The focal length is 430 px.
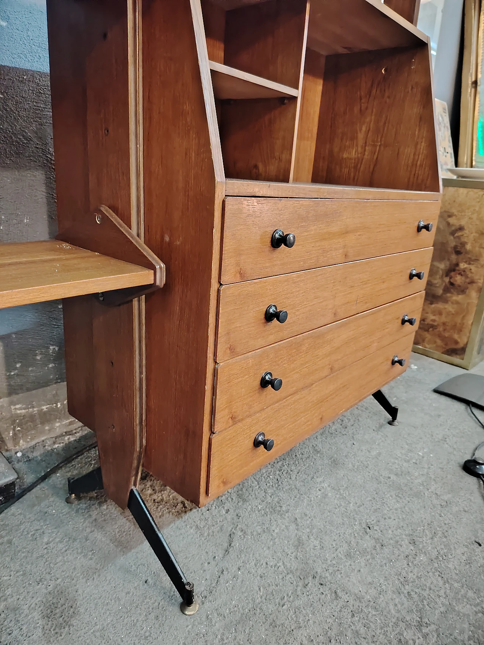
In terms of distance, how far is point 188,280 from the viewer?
80 centimetres

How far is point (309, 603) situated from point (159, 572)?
0.36 meters

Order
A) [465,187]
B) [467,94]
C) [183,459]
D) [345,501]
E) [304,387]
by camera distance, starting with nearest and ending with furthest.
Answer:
[183,459] < [304,387] < [345,501] < [465,187] < [467,94]

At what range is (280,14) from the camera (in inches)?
39.9

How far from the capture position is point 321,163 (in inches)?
61.3

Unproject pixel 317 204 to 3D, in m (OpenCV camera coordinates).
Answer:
(0.16, -0.25, 0.92)

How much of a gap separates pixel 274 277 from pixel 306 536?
0.75 meters

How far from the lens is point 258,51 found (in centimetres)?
108

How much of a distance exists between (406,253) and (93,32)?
1005 millimetres

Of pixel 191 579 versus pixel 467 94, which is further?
pixel 467 94

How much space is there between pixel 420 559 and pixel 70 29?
4.91 feet

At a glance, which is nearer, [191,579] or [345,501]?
[191,579]

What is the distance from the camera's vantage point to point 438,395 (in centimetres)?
204

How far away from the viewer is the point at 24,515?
3.86ft

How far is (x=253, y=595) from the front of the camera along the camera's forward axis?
1015mm

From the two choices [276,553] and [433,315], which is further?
[433,315]

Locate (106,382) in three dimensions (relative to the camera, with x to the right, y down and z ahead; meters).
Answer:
(-0.31, 0.14, 1.00)

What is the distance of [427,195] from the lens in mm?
1316

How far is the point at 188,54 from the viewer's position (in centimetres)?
71

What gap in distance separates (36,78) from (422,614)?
1627 millimetres

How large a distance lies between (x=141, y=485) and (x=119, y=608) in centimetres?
39

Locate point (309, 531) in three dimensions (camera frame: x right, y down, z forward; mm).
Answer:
(186, 581, 1206)

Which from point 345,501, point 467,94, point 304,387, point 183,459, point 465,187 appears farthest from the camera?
point 467,94
